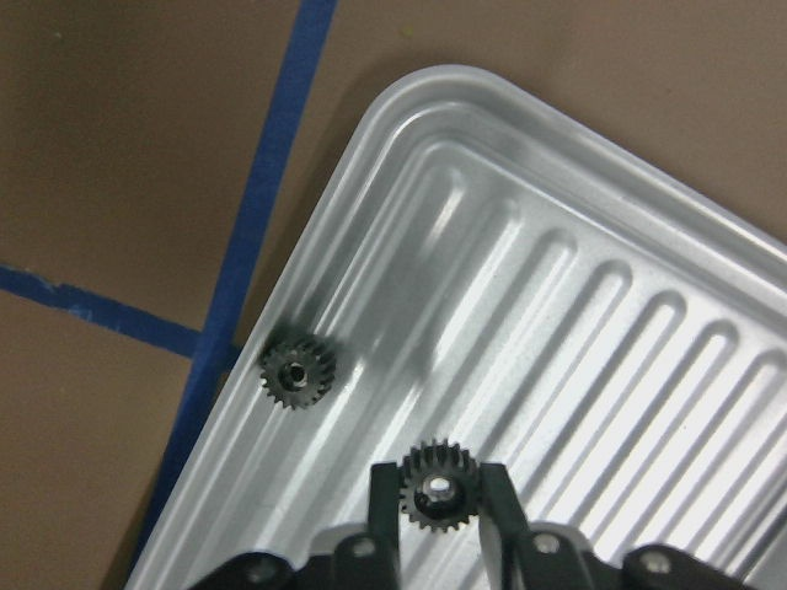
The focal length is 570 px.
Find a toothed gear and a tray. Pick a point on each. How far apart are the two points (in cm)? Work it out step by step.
Toothed gear: pixel (438, 473), depth ≈ 14.4 cm
Tray: pixel (529, 300), depth ≈ 18.0 cm
Difference across the image ≈ 5.3 cm
Depth difference = 18.0 - 14.4 = 3.6 cm
Total distance = √(difference across the image² + depth difference²) = √(5.3² + 3.6²) = 6.4 cm
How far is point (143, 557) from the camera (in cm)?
19.6
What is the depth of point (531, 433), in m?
0.189
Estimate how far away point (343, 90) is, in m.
0.170
